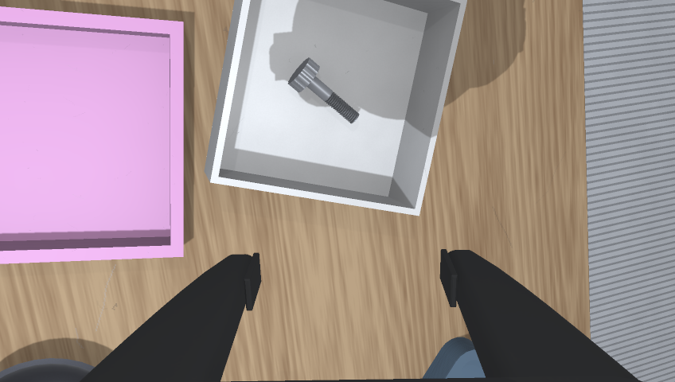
In this image, the depth of the bolt seen at (x=320, y=89) is roughly 32 cm.
From where the picture was taken, the tray seen at (x=359, y=66) is about 33 cm away.
The camera is separated from the surface at (x=32, y=111) by 29 cm.
The surface at (x=150, y=99) sits 30 cm from the camera.
Looking through the camera, the surface at (x=4, y=3) is about 28 cm away.
The estimated depth of the surface at (x=613, y=176) from the camera is 129 cm.
